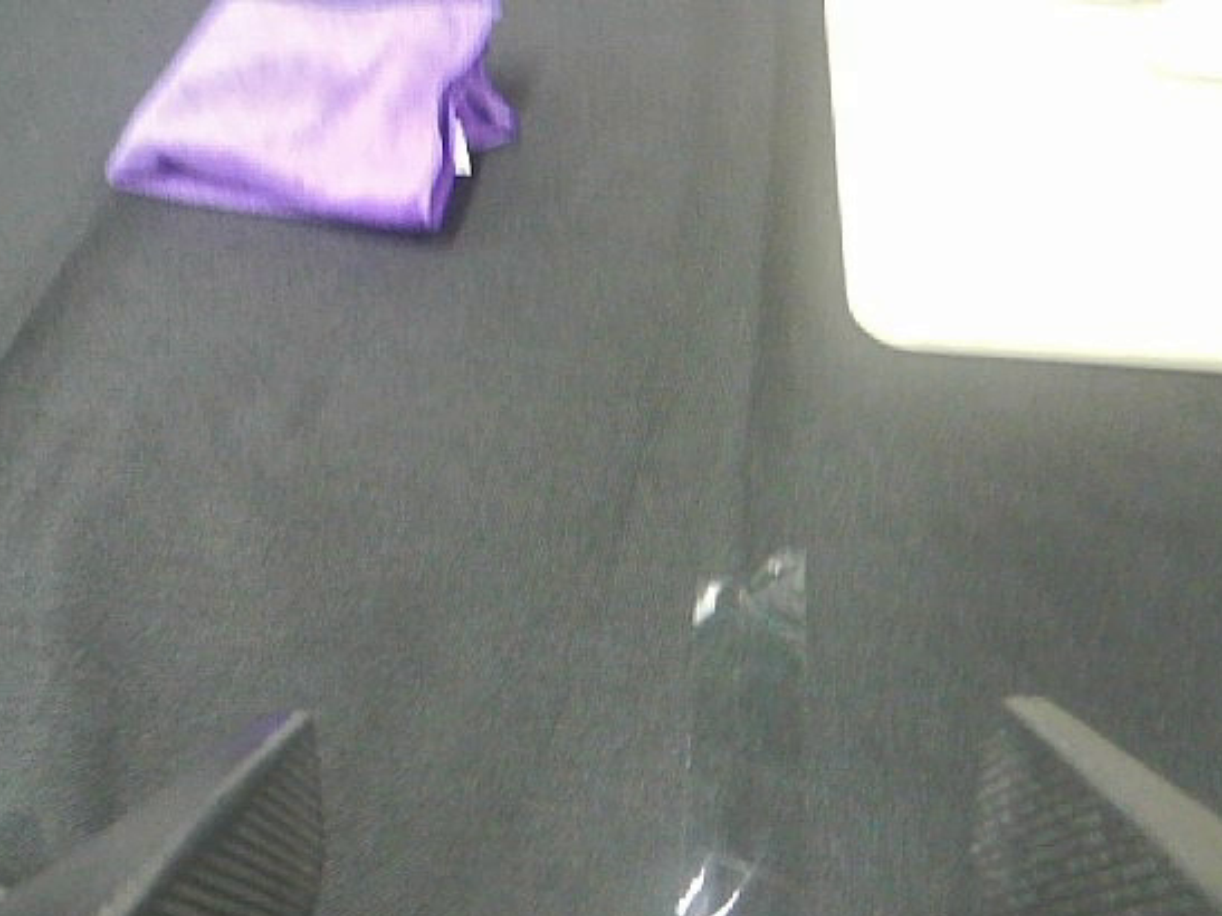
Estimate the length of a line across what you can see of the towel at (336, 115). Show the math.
Real size ≈ 19.1 cm
Edge pixels: (135, 115), (512, 115)
Size in the image = 512 - 135 = 377 px
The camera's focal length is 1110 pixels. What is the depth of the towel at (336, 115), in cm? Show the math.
Depth = focal length · real size / size in the image = 1110 · 19.1 / 377 = 56.2 cm
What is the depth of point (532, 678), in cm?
42.5
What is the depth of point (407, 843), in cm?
38.8
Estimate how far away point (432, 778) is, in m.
0.40
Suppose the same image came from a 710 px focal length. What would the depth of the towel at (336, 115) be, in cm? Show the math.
Depth = focal length · real size / size in the image = 710 · 19.1 / 377 = 36.0 cm
